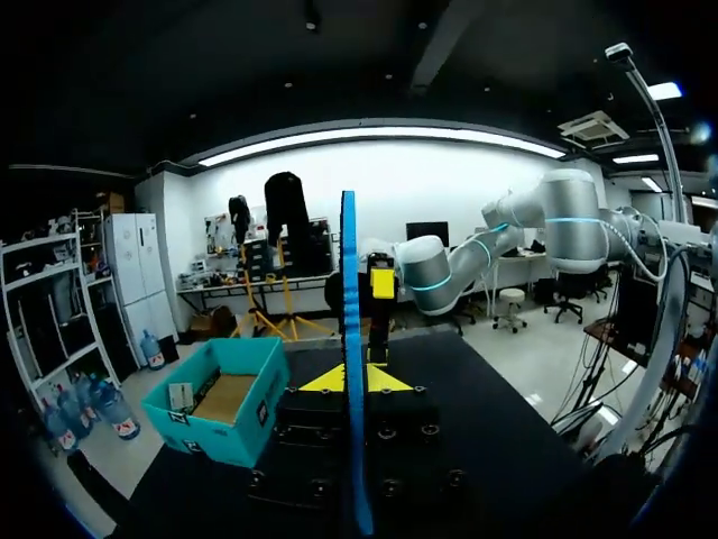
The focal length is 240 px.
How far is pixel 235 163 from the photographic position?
9.674ft

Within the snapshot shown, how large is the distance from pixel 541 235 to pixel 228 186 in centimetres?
519.6

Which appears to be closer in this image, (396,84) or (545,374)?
(545,374)

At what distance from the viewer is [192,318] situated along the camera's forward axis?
2.939m

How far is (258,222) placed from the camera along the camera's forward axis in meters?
3.050

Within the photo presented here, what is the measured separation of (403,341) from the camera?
943 mm

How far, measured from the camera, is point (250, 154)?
2873 mm

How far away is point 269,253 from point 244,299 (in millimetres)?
1043

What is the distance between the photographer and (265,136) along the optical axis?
2529mm

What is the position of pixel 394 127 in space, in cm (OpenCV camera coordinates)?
(47.9, -189.4, 258.7)

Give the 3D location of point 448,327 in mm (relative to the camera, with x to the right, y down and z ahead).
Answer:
(420, 239, 1017)

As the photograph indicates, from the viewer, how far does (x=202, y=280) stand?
9.307 ft

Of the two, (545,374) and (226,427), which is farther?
(545,374)

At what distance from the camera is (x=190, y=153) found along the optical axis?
2483 mm

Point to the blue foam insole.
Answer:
[350,372]

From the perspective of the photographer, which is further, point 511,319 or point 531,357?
point 511,319

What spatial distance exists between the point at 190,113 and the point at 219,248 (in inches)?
84.68

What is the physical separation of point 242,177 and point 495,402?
368.7 cm
